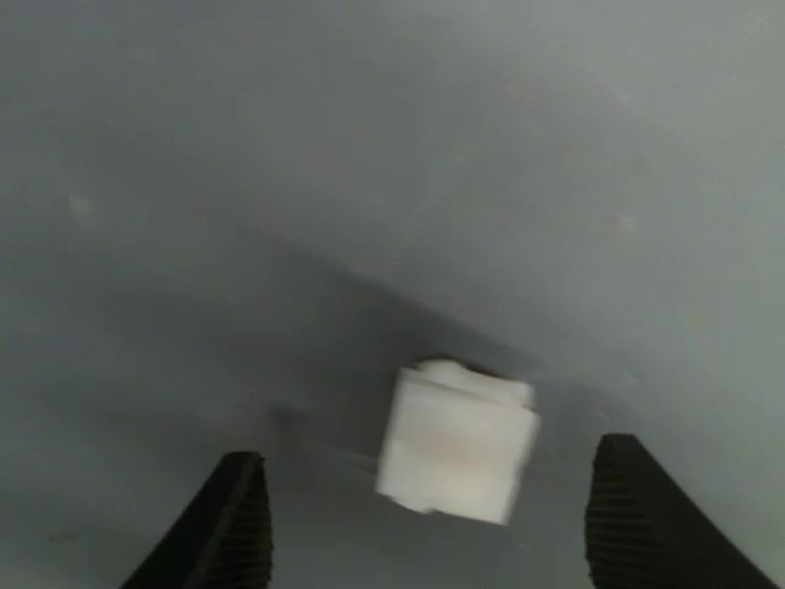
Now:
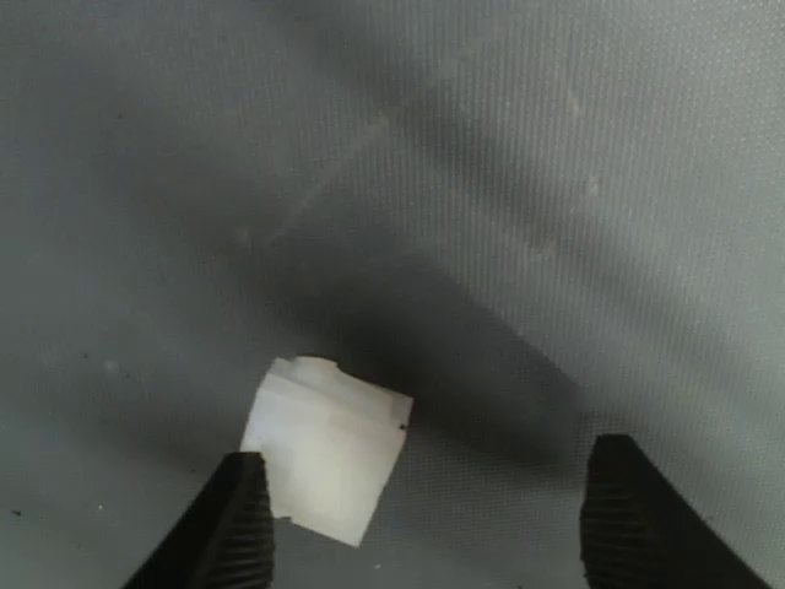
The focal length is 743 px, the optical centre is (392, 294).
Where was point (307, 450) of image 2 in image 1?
[446, 443]
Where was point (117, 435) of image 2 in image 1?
[274, 467]
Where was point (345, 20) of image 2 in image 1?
[419, 75]
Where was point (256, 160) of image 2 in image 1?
[363, 203]
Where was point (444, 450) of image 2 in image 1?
[562, 426]
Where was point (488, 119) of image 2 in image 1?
[549, 129]
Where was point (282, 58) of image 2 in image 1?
[373, 116]
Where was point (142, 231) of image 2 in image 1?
[277, 282]
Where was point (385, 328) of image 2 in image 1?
[492, 325]
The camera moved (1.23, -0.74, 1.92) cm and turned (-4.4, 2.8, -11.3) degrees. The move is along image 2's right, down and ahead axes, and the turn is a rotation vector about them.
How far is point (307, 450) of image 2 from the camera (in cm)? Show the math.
In image 1: (446, 443)
Lens distortion: small
With the camera's turn undone = (446, 443) rotated by (4.4, -2.8, 11.3) degrees = (385, 389)
Disparity in x = 385 - 307 = 78 px
Pixels from centre = 385 - 392 = -7 px
Depth = (focal length · move right - pixels from centre · move ahead) / disparity = (743 · 1.23 - (-7) · 1.92) / 78 = (913.89 - (-13.44)) / 78 = 927.33 / 78 = 11.9 cm
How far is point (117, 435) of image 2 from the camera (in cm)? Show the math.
In image 1: (274, 467)
Lens distortion: small
With the camera's turn undone = (274, 467) rotated by (4.4, -2.8, 11.3) degrees = (212, 380)
Disparity in x = 212 - 117 = 95 px
Pixels from centre = 212 - 392 = -180 px
Depth = (focal length · move right - pixels from centre · move ahead) / disparity = (743 · 1.23 - (-180) · 1.92) / 95 = (913.89 - (-345.6)) / 95 = 1259.49 / 95 = 13.3 cm
